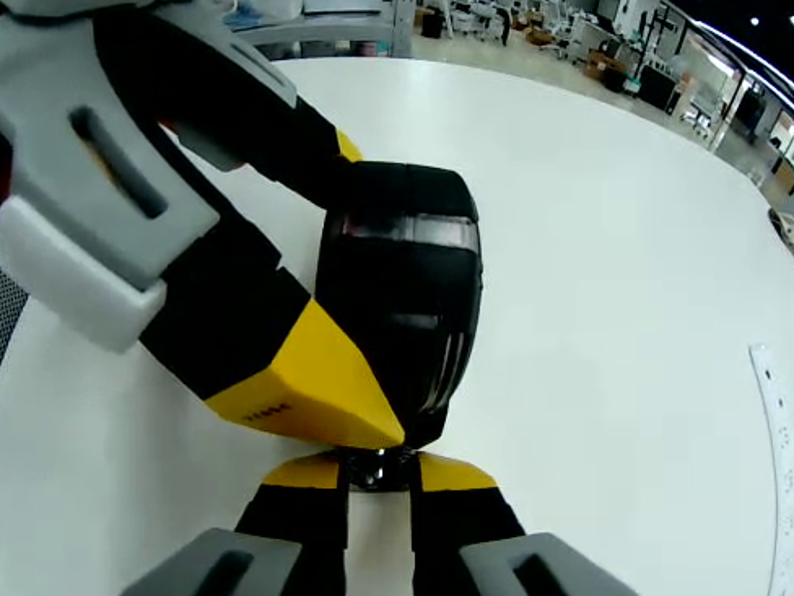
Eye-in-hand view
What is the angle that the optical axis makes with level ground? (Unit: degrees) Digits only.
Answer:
55
